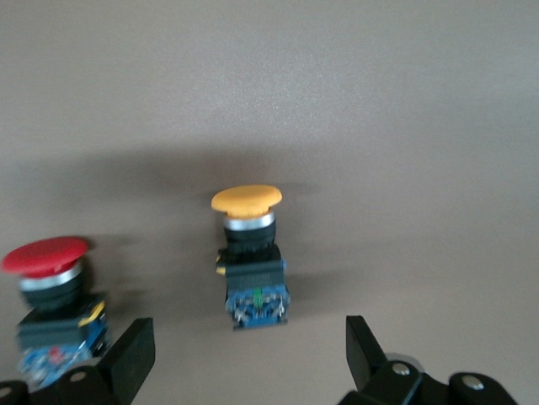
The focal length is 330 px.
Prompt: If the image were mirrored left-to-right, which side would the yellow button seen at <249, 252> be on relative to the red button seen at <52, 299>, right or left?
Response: Left.

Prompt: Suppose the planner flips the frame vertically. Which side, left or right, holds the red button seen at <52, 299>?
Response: Left.

